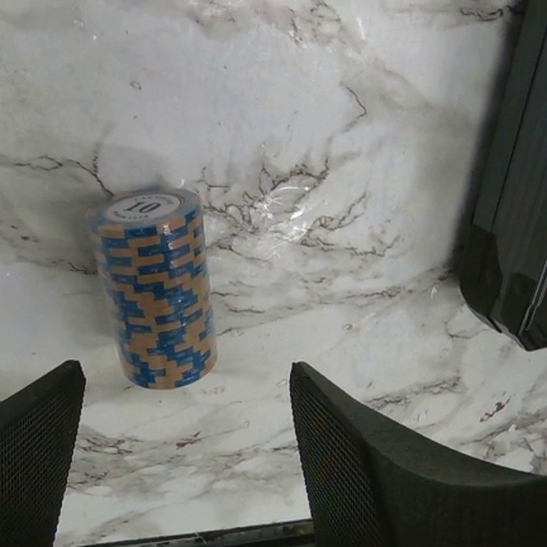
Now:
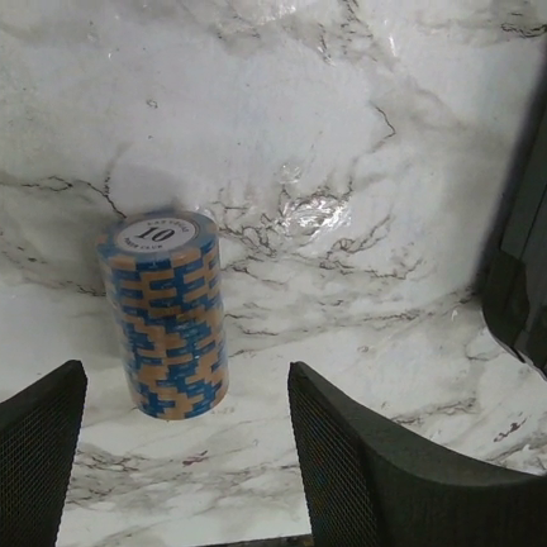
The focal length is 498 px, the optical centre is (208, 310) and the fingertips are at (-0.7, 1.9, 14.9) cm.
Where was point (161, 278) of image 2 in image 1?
[149, 245]
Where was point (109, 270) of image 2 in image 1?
[99, 239]
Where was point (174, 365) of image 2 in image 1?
[163, 332]
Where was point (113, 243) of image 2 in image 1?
[102, 216]
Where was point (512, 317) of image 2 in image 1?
[486, 287]
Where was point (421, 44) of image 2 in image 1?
[386, 28]
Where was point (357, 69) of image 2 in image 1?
[327, 51]
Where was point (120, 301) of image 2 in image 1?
[110, 270]
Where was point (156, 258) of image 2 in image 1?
[143, 225]
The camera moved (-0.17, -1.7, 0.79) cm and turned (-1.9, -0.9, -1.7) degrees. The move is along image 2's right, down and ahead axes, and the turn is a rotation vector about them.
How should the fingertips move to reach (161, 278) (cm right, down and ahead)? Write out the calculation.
Same point in image 1: (149, 245)
Lens distortion: small
Without the rotation = (149, 245) rotated by (1.9, 0.9, 1.7) degrees = (159, 227)
Parallax in y = 227 - 278 = -51 px
Pixels from centre = 227 - 310 = -83 px
Depth = (focal length * move down - pixels from centre * move ahead) / parallax = (498 * (-1.7) - (-83) * 0.79) / (-51) = (-846.6 - (-65.57)) / (-51) = -781.03 / (-51) = 15.3 cm
Right of the camera = (x - centre x) * depth / focal length = (161 - 208) * 15.3 / 498 = -1.4 cm
Down from the camera = (y - centre y) * depth / focal length = (278 - 310) * 15.3 / 498 = -1.0 cm
From the fingertips = (right, down, depth) - fingertips = (-1.4, -1.0, 15.3) - (-0.7, 1.9, 14.9) = (-0.7, -2.9, 0.4) cm
Between the fingers? no
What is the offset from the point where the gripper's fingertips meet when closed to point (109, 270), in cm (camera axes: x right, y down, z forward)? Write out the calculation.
Same point in image 1: (99, 239)
Lens distortion: small
Without the rotation = (99, 239) rotated by (1.9, 0.9, 1.7) degrees = (109, 219)
Parallax in y = 219 - 270 = -51 px
Pixels from centre = 219 - 310 = -91 px
Depth = (focal length * move down - pixels from centre * move ahead) / parallax = (498 * (-1.7) - (-91) * 0.79) / (-51) = (-846.6 - (-71.89)) / (-51) = -774.71 / (-51) = 15.2 cm
Right of the camera = (x - centre x) * depth / focal length = (109 - 208) * 15.2 / 498 = -3.0 cm
Down from the camera = (y - centre y) * depth / focal length = (270 - 310) * 15.2 / 498 = -1.2 cm
From the fingertips = (right, down, depth) - fingertips = (-3.0, -1.2, 15.2) - (-0.7, 1.9, 14.9) = (-2.3, -3.1, 0.3) cm
Between the fingers? no
